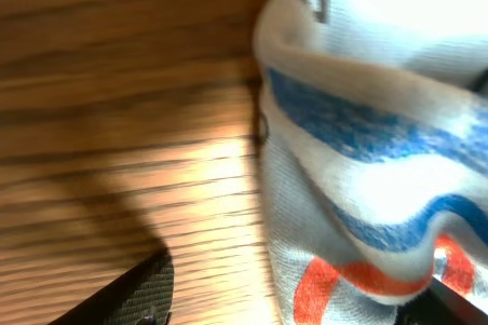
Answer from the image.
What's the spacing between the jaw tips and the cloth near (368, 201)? approx. 3.9 centimeters
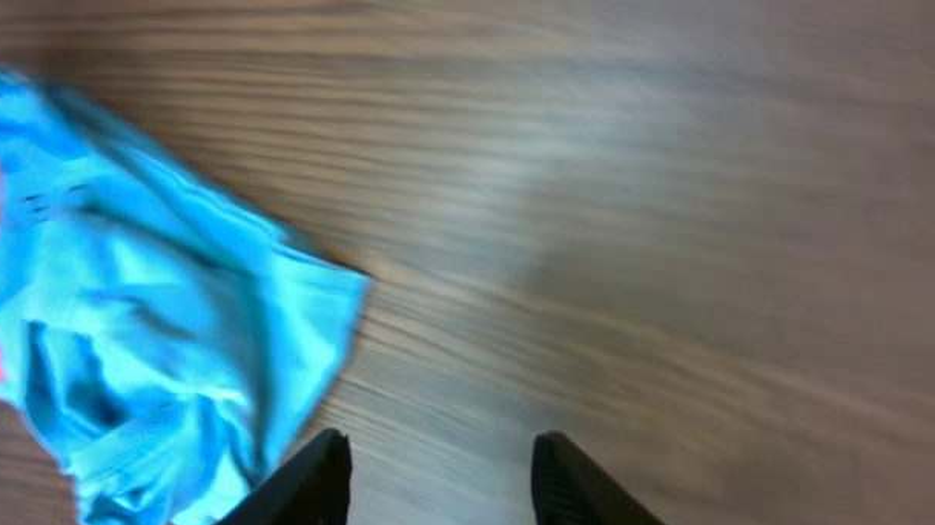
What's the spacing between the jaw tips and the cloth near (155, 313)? approx. 20.0 centimeters
